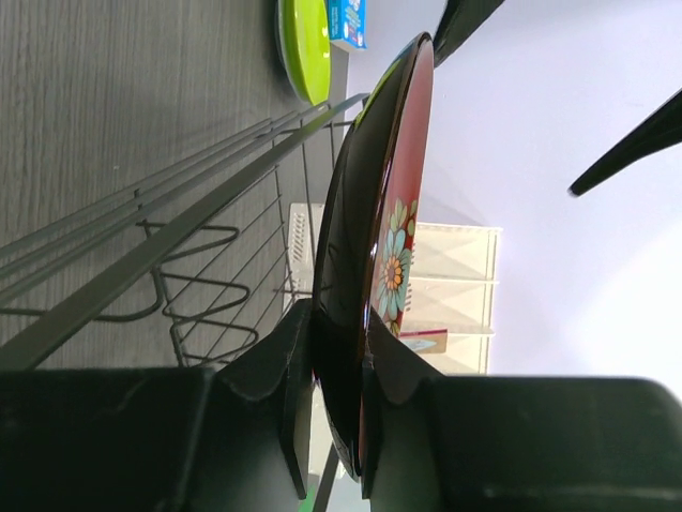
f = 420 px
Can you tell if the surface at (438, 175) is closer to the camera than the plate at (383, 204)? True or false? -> false
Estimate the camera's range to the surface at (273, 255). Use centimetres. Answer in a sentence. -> The surface at (273, 255) lies at roughly 47.3 centimetres from the camera.
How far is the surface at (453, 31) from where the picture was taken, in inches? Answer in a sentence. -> Measured from the camera, the surface at (453, 31) is 7.7 inches away.
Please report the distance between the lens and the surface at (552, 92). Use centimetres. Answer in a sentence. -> From the lens, the surface at (552, 92) is about 67.9 centimetres away.
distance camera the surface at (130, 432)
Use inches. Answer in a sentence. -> The surface at (130, 432) lies at roughly 1.2 inches from the camera.
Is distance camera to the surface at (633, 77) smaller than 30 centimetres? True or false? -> false
